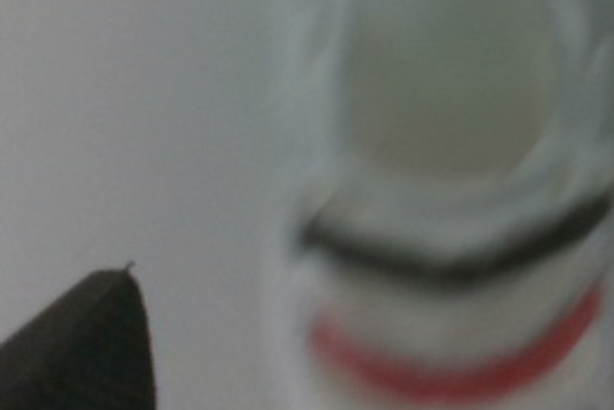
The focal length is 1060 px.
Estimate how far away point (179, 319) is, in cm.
18.5
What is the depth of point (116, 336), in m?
0.11
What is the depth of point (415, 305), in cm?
16.2
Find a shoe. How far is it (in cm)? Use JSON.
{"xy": [444, 275], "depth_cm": 16.2}
